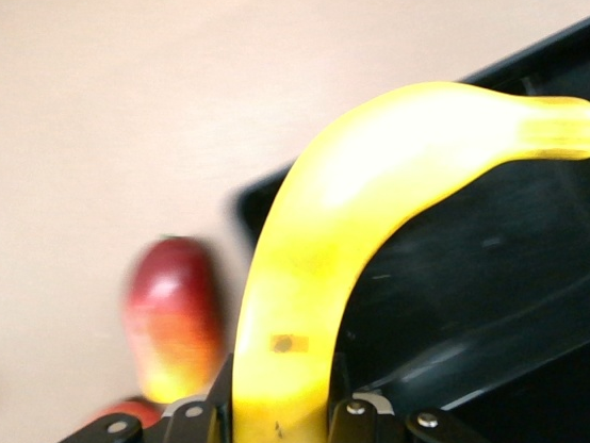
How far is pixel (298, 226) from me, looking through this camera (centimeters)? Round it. 12 centimeters
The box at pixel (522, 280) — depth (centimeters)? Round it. 32 centimeters
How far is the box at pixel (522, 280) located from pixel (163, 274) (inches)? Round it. 11 inches
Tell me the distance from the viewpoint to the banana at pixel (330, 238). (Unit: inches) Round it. 5 inches
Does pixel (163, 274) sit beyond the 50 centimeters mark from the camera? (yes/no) no
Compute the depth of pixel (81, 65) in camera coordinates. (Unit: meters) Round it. 0.32 meters
